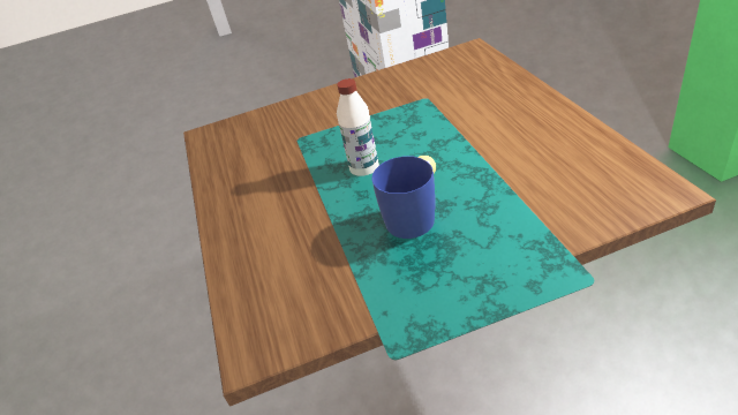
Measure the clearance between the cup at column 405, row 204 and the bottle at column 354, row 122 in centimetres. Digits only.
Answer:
10.8
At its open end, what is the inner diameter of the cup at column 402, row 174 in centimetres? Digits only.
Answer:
8.7
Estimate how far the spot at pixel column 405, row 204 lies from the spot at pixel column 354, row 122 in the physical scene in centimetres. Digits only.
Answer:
19.8
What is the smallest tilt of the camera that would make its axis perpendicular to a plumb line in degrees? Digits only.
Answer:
39
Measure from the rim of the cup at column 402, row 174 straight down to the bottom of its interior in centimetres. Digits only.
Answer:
8.8
